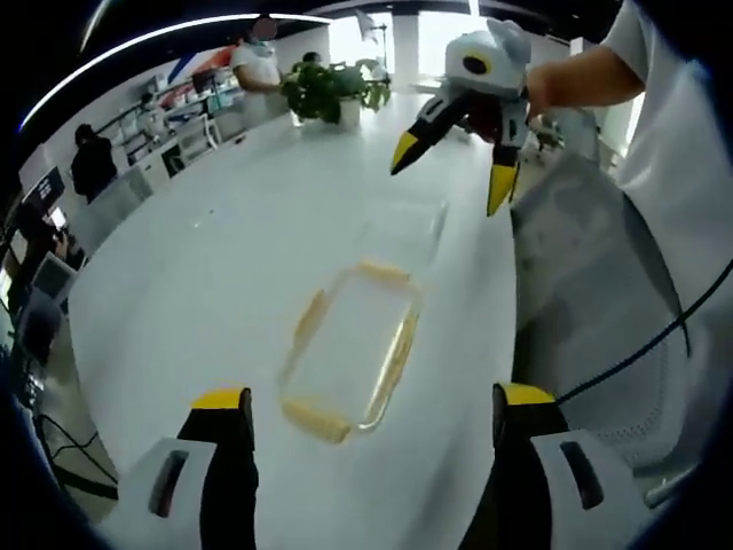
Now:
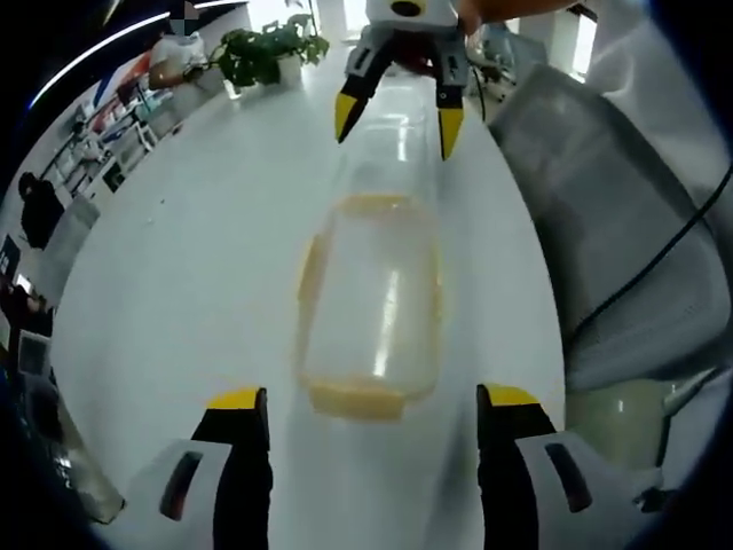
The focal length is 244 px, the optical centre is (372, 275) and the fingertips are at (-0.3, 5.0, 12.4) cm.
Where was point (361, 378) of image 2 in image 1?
[324, 406]
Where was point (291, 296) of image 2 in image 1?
[290, 330]
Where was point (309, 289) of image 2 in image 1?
[306, 330]
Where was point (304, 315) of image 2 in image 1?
[296, 349]
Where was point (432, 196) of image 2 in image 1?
[430, 278]
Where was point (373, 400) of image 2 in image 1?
[327, 425]
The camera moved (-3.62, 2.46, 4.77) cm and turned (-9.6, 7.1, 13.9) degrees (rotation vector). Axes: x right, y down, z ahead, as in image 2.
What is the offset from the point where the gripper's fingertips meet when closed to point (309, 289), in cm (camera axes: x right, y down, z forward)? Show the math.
In image 1: (306, 330)
Lens distortion: small
Without the rotation = (306, 330) rotated by (9.6, -7.1, -13.9) degrees = (286, 308)
Disparity in x = 286 - 309 = -23 px
Pixels from centre = 286 - 372 = -86 px
Depth = (focal length · move right - pixels from centre · move ahead) / disparity = (244 · (-3.62) - (-86) · 4.77) / (-23) = (-883.28 - (-410.22)) / (-23) = -473.06 / (-23) = 20.6 cm
Right of the camera ≈ -5.5 cm
Down from the camera ≈ 1.2 cm
From the fingertips = (right, down, depth) - fingertips = (-5.5, 1.2, 20.6) - (-0.3, 5.0, 12.4) = (-5.2, -3.8, 8.2) cm
Between the fingers? no
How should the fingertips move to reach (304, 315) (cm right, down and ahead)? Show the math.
In image 1: (296, 349)
Lens distortion: too large to triangulate
Depth ≈ 19.0 cm
Right of the camera ≈ -5.6 cm
Down from the camera ≈ 3.3 cm
From the fingertips = (right, down, depth) - fingertips = (-5.6, 3.3, 19.0) - (-0.3, 5.0, 12.4) = (-5.3, -1.7, 6.6) cm
Between the fingers? no
